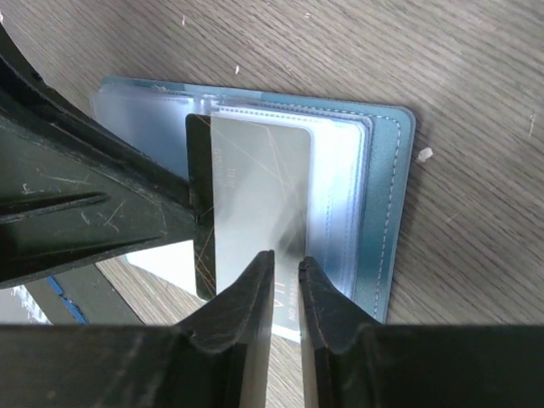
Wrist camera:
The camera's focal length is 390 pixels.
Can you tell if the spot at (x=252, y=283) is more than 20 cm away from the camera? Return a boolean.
false
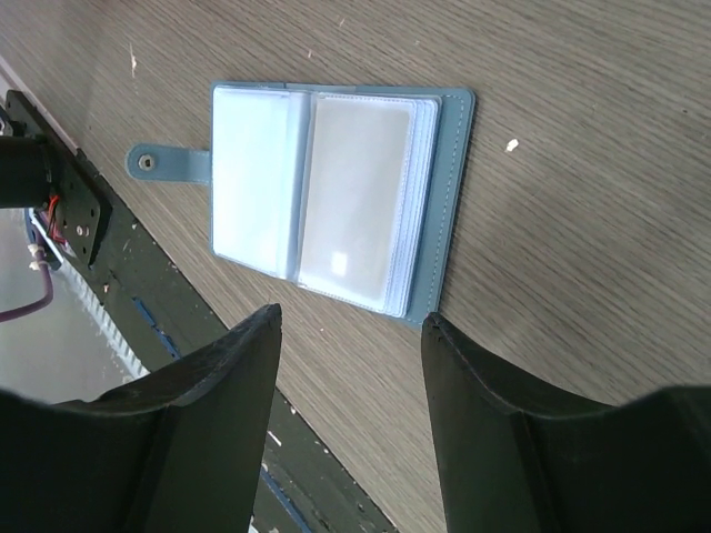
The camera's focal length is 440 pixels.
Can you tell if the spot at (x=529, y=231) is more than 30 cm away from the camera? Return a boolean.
false
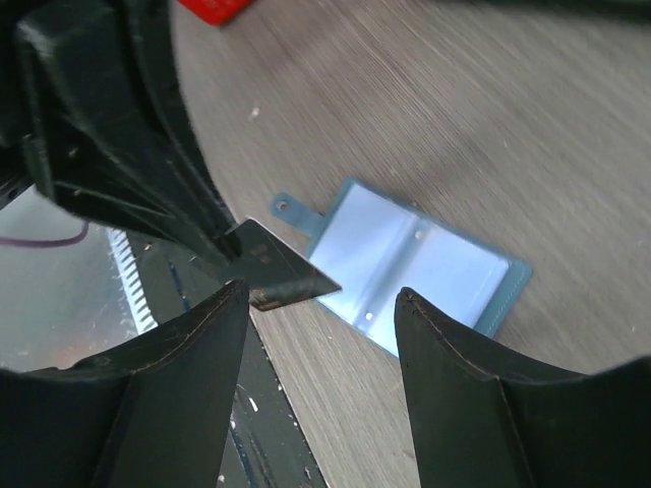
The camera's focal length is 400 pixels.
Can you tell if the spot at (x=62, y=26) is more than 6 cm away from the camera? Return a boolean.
true
